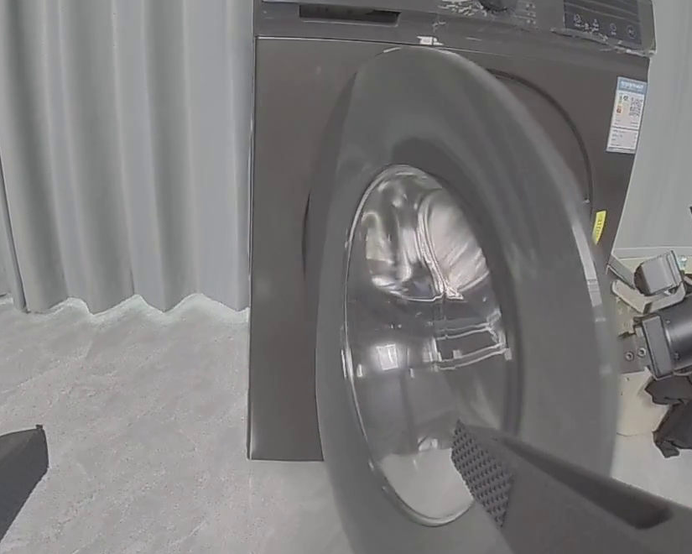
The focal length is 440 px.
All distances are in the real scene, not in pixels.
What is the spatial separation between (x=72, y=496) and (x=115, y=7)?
1034mm

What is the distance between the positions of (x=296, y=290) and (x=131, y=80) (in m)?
0.682

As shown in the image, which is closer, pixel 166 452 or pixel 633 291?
pixel 166 452

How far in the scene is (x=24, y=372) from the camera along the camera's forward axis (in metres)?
0.847

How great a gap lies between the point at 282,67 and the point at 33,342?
96.7cm

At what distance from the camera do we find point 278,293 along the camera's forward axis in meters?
0.610

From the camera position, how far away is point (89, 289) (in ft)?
3.440

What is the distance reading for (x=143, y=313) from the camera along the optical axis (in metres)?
1.155

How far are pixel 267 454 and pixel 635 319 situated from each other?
78.0 cm

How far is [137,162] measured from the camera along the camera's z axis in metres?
0.952

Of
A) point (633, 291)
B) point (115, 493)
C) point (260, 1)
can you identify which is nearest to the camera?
point (260, 1)

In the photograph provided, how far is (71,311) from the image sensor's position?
3.606 feet

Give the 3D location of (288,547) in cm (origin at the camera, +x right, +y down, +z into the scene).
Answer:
(-7.3, 43.1, 64.5)

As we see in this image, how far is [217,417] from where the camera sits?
86.8cm

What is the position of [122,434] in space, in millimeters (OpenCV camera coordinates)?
(-424, 326, 774)

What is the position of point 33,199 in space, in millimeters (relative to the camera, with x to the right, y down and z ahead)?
(-786, -183, 913)

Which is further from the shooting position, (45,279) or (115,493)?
(45,279)

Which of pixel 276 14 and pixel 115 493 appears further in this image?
pixel 115 493

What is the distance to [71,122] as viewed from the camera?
84.6cm

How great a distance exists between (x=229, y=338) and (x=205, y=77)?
66.4 cm

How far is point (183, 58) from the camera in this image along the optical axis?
0.894 metres

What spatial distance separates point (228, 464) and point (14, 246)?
2.567 ft

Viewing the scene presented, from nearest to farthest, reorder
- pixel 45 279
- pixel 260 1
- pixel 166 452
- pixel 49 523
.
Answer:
pixel 260 1, pixel 49 523, pixel 166 452, pixel 45 279
